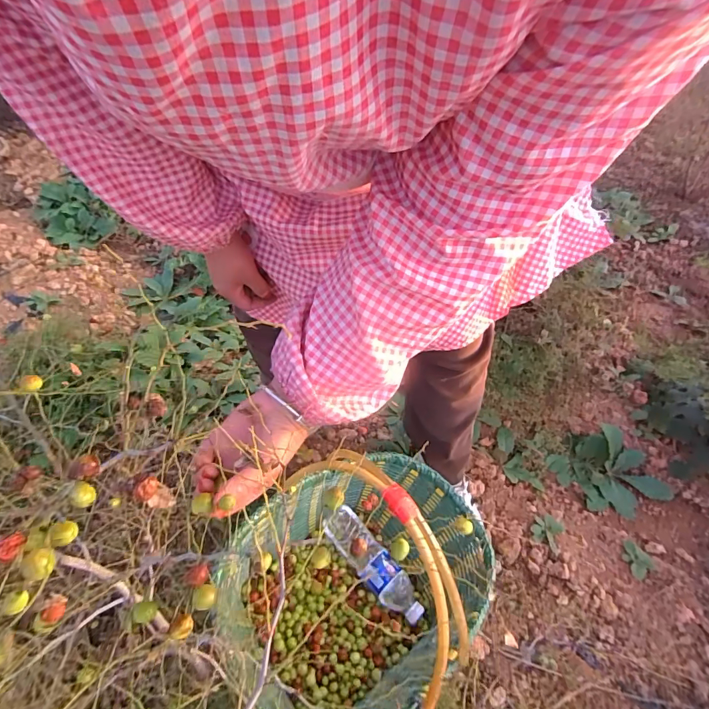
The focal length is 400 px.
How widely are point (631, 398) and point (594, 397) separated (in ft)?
0.33

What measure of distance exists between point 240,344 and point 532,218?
102.5cm

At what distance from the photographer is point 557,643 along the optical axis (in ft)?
2.49

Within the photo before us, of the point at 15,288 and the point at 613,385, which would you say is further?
the point at 15,288

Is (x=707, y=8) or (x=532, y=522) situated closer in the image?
(x=707, y=8)

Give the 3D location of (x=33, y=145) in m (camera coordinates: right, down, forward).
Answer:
(-1.503, -0.982, 1.873)

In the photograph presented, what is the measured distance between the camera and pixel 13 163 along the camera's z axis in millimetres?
1824

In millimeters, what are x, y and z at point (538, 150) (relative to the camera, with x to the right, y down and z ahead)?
(97, -107, 209)

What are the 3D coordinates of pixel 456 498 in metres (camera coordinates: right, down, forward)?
(0.187, 0.262, 0.743)

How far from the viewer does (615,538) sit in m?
0.92

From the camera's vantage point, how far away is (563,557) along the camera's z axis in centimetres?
85.0

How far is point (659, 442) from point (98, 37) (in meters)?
1.31

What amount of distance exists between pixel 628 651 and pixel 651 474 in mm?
431

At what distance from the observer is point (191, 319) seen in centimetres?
120.5

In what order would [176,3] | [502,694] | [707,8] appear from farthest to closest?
[502,694]
[707,8]
[176,3]

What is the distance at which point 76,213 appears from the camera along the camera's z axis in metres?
1.51

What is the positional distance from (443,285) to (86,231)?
166.2 centimetres

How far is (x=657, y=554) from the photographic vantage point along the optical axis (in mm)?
919

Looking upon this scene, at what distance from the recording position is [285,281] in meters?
0.53

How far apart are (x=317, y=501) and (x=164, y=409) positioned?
18.04 inches

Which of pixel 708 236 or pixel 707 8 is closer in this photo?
pixel 707 8

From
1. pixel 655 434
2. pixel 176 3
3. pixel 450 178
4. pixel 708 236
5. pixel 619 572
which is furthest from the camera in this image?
pixel 708 236

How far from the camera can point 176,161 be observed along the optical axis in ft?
1.26
